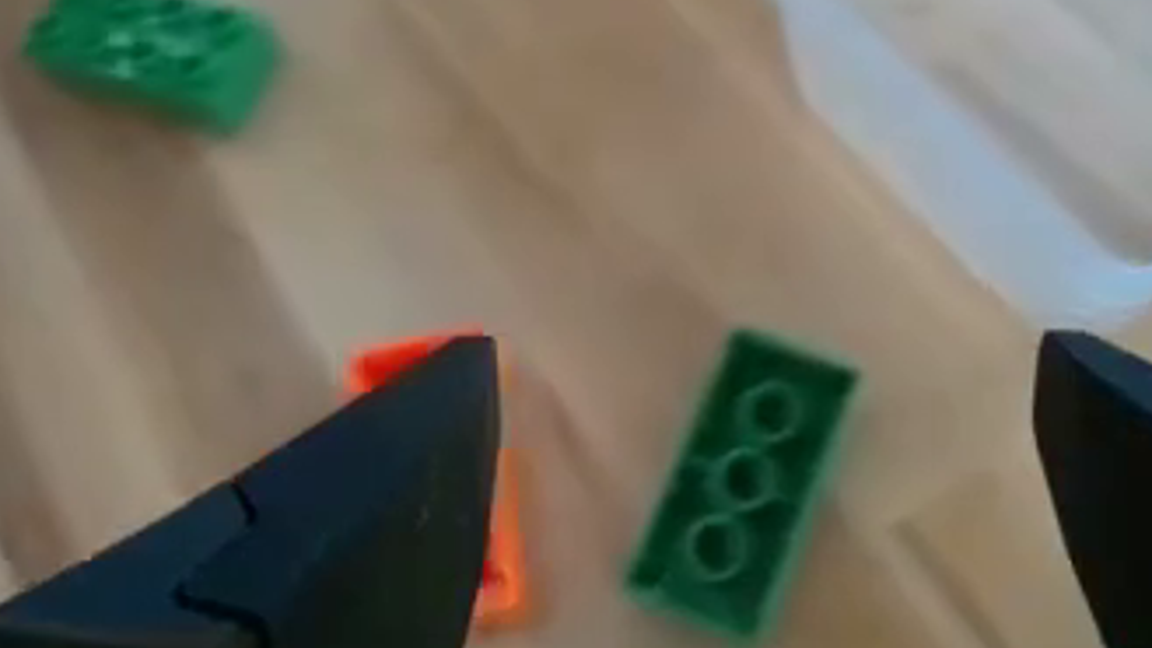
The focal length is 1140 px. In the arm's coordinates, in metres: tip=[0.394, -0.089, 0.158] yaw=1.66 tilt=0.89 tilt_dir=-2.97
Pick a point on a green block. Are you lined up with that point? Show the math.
Green block: at (726, 537)
Spot straight below the gripper: (795, 637)
Offset right in the picture ≈ -0.015 m
Offset up in the picture ≈ 0.017 m
Picture right, in the arm's axes = (cos(yaw), sin(yaw)) = (cos(1.66), sin(1.66)) = (-0.089, 0.996)
Picture up, in the arm's axes = (-sin(yaw), cos(yaw)) = (-0.996, -0.089)
Move = offset right * picture right + offset up * picture up = -0.015 * (-0.089, 0.996) + 0.017 * (-0.996, -0.089) = (-0.016, -0.016) m
Goal = tip + move = (0.394, -0.089) + (-0.016, -0.016) = (0.378, -0.105) m
Distance to move = sqrt((-0.016)^2 + (-0.016)^2) = 0.023 m
Lined up (within 0.02 m)? 0.023 >= 0.02, so no
